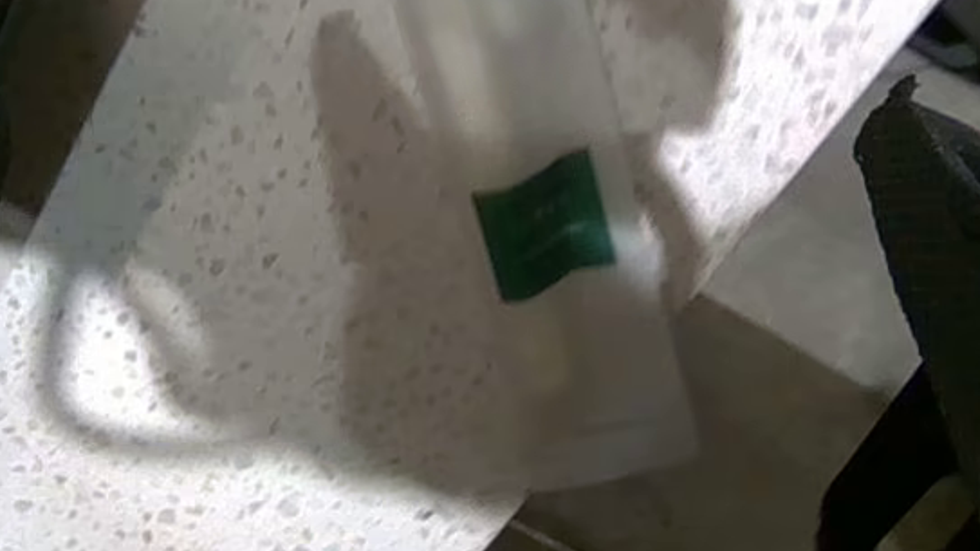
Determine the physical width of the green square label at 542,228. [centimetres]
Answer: roughly 2.7 centimetres
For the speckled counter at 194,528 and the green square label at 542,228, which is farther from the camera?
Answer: I think the speckled counter.
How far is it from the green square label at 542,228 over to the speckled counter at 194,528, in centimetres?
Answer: That's roughly 12.3 centimetres.
